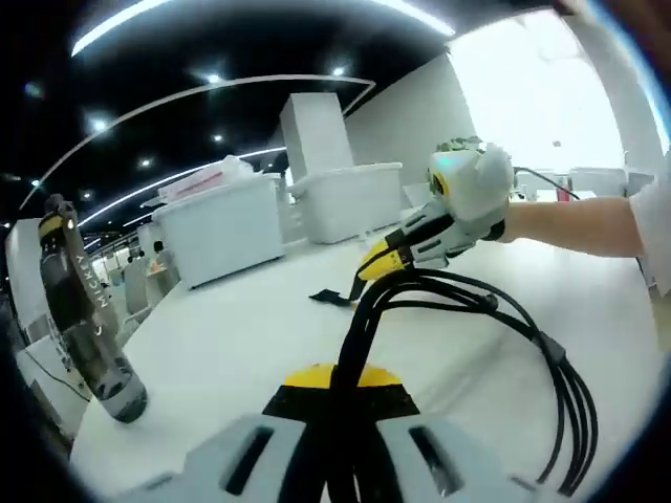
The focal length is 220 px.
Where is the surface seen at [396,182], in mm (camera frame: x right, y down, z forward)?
(212, -286, 821)

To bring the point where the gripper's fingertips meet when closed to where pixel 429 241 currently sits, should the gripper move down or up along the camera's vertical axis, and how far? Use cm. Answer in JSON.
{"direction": "up", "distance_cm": 6.5}

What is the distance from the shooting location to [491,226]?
19.2 cm

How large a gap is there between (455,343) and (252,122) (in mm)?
4597

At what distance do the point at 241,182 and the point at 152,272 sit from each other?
74.14 inches

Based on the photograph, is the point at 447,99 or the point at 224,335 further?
the point at 447,99

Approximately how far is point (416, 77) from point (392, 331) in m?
3.530

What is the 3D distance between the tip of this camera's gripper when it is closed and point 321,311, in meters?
0.178

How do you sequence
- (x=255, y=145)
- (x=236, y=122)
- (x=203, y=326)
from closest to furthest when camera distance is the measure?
(x=203, y=326)
(x=236, y=122)
(x=255, y=145)

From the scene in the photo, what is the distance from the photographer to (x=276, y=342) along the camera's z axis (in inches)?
9.57

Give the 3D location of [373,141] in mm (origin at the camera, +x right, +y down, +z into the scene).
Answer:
(572, -2100, 3687)

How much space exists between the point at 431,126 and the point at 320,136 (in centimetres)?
159.1

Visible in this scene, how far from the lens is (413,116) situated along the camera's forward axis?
2.697 m

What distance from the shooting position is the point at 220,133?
3.355 meters

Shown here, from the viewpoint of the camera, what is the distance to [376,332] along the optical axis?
222 millimetres

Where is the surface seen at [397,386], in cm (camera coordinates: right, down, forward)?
(2.2, 5.2, 7.6)

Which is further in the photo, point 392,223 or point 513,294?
point 392,223

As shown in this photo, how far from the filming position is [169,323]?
350 mm

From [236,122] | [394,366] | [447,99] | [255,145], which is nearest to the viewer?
[394,366]

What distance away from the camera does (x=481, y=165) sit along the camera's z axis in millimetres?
150

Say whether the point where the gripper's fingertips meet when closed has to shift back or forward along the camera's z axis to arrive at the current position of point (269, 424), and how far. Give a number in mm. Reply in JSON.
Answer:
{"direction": "back", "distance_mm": 74}

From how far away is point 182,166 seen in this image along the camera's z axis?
3.701 metres

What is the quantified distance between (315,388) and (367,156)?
4.402 m

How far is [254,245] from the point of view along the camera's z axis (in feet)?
2.178

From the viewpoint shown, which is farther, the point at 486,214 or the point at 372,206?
the point at 372,206

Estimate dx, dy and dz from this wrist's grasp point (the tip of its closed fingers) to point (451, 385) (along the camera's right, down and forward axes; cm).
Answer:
(8.2, 4.5, 0.4)

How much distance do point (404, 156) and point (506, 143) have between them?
1726 millimetres
